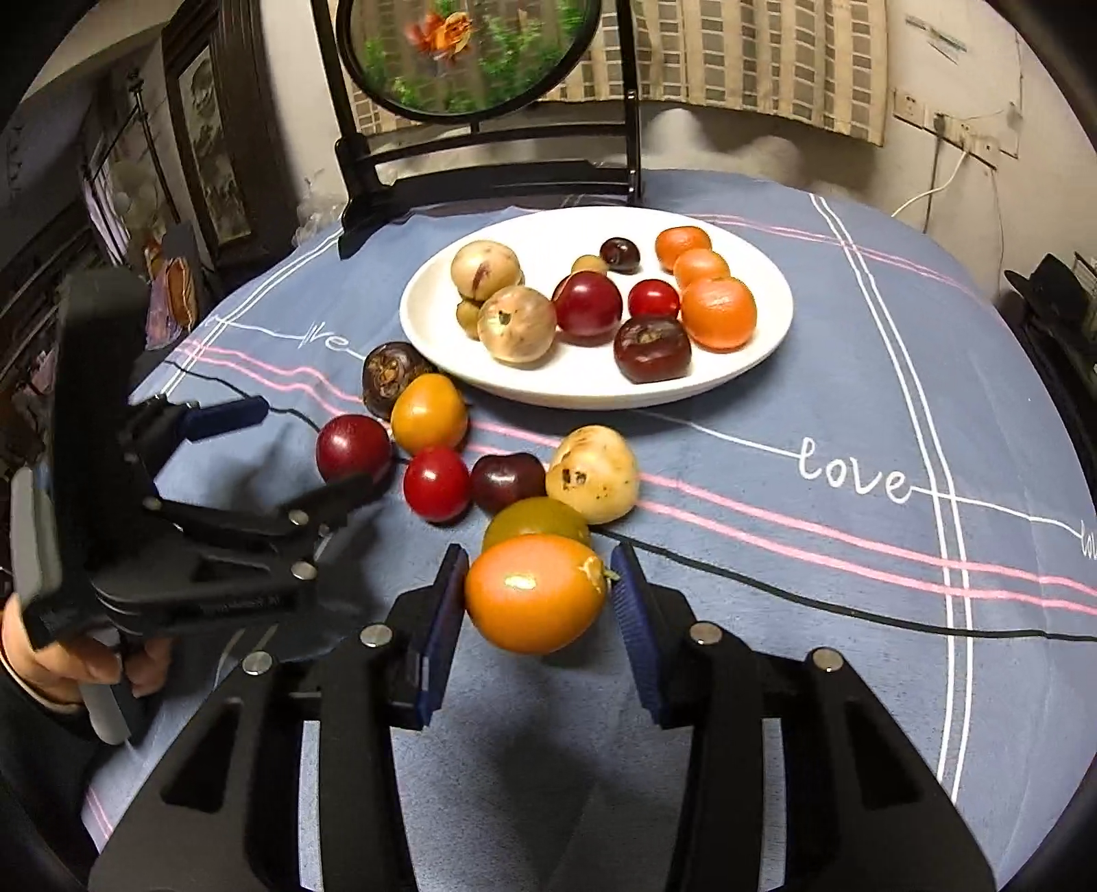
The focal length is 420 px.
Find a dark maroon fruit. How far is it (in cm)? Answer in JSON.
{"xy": [653, 348], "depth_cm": 20.2}
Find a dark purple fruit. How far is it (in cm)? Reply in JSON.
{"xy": [504, 481], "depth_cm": 16.9}
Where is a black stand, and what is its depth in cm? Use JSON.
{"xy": [375, 202], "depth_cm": 45.0}
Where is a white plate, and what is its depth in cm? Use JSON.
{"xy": [546, 239], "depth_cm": 33.0}
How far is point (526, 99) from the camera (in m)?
0.319
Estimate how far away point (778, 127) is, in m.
0.640
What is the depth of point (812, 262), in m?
0.281
